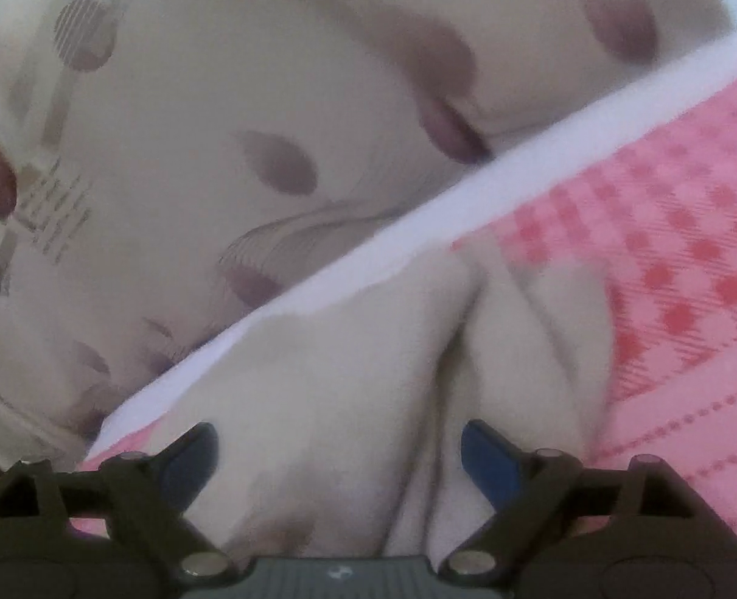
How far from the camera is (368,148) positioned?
0.380 m

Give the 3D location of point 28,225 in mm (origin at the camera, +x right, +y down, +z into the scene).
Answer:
(-374, -88, 398)

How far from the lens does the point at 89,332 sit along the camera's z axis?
627 mm

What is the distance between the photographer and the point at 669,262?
0.583ft

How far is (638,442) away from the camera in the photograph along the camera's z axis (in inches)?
5.46

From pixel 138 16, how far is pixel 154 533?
0.414 m

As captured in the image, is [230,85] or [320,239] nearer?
[230,85]

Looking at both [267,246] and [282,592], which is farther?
[267,246]

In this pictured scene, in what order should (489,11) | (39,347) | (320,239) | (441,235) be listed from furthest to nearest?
(39,347) → (320,239) → (441,235) → (489,11)

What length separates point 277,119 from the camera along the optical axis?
37.1 cm

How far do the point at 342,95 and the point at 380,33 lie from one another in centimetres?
7.7

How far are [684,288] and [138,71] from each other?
1.447 ft

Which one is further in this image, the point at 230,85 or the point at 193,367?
the point at 193,367

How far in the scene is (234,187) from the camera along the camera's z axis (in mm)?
425

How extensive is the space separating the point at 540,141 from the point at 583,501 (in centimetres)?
30.5

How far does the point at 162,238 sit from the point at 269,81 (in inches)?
8.94

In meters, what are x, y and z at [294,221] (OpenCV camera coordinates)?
(-0.072, -0.078, 0.444)

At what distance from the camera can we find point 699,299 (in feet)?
0.505

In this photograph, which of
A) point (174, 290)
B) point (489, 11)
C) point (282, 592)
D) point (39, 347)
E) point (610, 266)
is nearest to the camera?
point (282, 592)

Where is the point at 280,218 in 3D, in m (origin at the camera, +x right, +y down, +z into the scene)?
(-0.086, -0.081, 0.443)

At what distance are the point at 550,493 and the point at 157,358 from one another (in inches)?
26.29

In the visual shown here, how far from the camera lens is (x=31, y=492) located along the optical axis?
0.064 meters

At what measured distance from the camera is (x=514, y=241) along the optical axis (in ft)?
0.888
